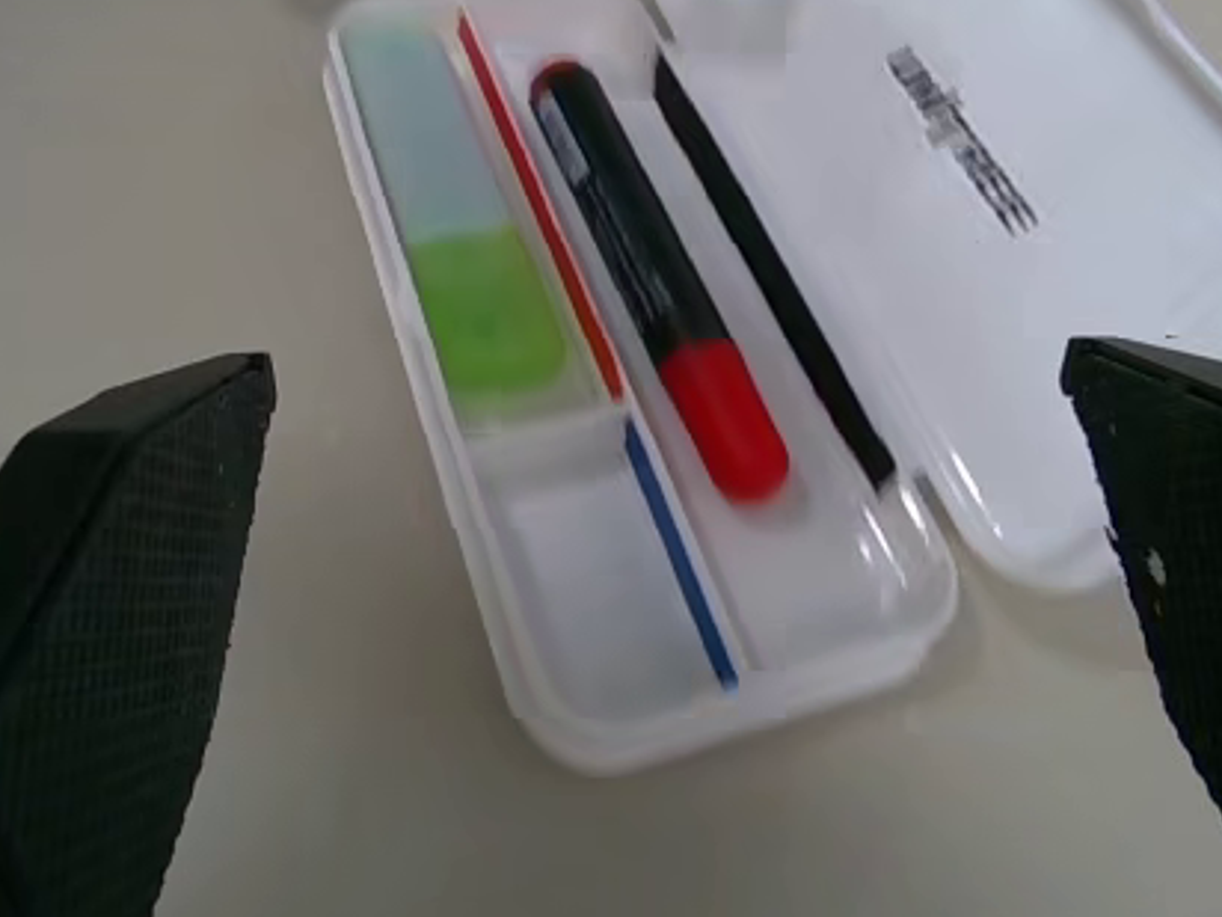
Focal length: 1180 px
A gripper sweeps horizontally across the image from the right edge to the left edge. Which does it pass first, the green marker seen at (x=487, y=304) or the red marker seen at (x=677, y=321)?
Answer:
the red marker
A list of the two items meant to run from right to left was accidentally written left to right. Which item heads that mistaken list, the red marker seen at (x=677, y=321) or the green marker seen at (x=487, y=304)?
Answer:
the green marker
